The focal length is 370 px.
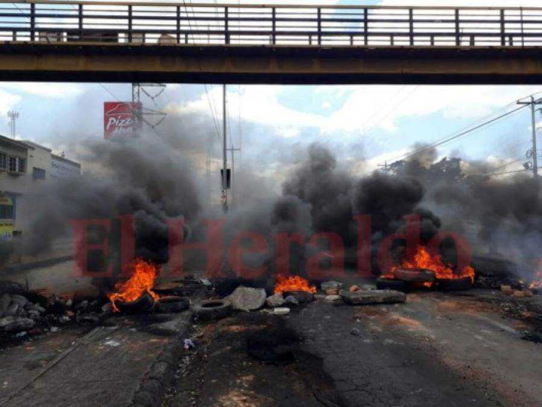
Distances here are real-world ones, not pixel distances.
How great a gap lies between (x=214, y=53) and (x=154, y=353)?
796cm

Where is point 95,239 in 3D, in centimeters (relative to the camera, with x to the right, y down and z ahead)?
(-617, 125, 1298)

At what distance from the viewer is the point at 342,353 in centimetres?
731

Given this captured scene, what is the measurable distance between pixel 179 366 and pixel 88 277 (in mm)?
9044

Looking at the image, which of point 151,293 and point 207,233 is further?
point 207,233

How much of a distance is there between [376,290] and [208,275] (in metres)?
8.19

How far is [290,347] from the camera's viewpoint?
749 centimetres

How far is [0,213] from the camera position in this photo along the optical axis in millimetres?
19547

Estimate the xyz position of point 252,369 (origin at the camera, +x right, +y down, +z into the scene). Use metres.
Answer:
(-0.33, 2.94, 6.55)

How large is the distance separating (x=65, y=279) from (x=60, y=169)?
55.0 ft

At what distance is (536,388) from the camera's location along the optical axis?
5688mm

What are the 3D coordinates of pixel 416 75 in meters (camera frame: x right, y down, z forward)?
(4.32, -3.80, 10.97)

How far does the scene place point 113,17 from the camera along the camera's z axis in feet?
33.8

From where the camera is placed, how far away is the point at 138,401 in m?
5.18

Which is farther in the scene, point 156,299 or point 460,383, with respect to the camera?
point 156,299

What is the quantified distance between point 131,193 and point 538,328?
12610 mm

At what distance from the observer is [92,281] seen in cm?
1234

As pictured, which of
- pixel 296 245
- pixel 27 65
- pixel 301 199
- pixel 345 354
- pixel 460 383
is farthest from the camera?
pixel 301 199

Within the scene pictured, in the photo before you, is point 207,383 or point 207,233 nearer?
point 207,383

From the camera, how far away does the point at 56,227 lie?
13641 millimetres

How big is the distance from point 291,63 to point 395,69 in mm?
3092

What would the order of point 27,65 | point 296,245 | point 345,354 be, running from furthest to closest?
point 296,245 > point 27,65 > point 345,354

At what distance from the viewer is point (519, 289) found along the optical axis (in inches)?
538
